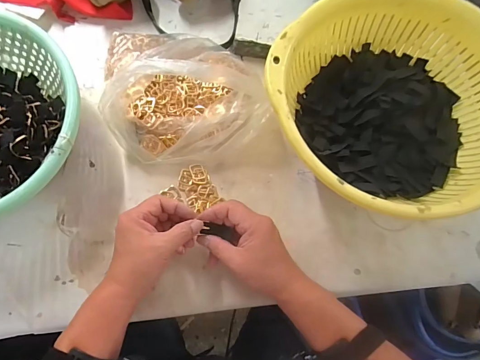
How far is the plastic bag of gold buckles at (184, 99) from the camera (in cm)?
43.4
